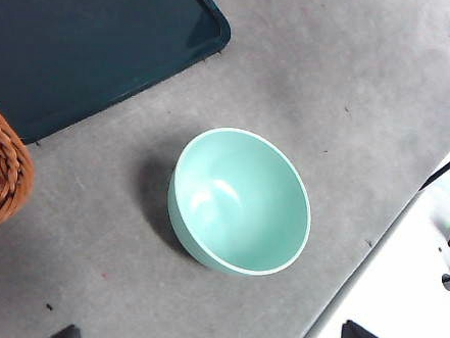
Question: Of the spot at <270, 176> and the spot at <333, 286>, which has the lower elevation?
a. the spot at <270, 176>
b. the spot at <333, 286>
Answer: b

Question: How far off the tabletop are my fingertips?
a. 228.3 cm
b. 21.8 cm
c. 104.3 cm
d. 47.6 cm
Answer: b

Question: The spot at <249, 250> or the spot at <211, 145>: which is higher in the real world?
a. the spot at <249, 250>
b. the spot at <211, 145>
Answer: b

